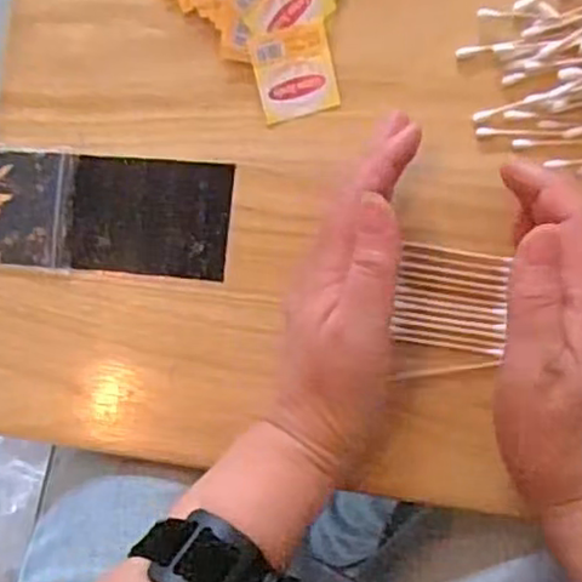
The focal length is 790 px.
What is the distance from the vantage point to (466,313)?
405mm

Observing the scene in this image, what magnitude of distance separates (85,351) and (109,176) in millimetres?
94

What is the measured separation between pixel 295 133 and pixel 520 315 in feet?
0.52

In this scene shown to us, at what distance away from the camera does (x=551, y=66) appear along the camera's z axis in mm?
404

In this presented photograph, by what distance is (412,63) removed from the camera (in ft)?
1.37

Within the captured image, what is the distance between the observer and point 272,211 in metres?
0.42

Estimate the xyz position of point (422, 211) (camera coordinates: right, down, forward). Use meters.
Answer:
(0.065, -0.039, 0.409)

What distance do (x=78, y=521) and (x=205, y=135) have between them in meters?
0.22

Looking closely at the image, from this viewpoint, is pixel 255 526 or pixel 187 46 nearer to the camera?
pixel 255 526

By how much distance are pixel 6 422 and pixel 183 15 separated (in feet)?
0.76

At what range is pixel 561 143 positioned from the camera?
0.40 meters

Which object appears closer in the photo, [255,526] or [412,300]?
[255,526]

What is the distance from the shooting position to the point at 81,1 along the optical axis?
16.68 inches

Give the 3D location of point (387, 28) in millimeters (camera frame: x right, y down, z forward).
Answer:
(48, -131, 419)

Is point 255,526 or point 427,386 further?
point 427,386

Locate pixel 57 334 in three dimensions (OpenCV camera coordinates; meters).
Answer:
(-0.122, 0.022, 0.403)

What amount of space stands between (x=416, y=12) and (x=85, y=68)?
0.17 metres

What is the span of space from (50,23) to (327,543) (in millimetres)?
500

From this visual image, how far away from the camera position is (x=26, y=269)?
0.41 meters

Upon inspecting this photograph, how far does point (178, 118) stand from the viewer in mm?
423

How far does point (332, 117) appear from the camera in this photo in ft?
1.37
